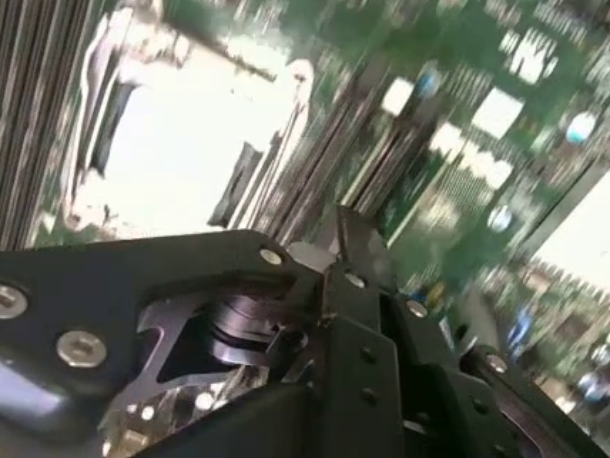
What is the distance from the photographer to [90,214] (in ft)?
0.748

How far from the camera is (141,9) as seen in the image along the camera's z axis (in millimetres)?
189

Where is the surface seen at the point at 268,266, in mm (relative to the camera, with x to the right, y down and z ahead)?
(-8, 8, 120)

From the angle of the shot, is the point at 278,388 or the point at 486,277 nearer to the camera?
the point at 278,388

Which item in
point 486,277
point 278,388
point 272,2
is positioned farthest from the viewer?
point 486,277

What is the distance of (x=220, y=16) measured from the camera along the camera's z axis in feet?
0.624

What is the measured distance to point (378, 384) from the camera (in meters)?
0.089

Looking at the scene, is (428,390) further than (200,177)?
No

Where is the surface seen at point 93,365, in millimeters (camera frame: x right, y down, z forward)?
(-27, 18, 72)

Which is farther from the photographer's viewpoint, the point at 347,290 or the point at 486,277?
the point at 486,277

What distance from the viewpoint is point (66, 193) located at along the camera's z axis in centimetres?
22.6

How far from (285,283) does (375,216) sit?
10.7 centimetres

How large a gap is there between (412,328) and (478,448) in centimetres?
4.1

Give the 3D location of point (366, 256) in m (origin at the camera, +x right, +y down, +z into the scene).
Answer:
(0.016, 0.007, 0.148)

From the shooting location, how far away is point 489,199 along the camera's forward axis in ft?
0.707

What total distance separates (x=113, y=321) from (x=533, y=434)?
0.264 ft

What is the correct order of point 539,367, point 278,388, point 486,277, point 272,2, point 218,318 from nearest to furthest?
point 278,388 → point 218,318 → point 272,2 → point 486,277 → point 539,367

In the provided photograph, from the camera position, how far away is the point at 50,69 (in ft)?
0.662

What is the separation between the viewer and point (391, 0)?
184mm

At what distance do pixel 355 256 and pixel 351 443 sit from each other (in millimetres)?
74

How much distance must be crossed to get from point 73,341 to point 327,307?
0.053 metres

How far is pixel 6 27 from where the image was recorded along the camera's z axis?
19.6 cm
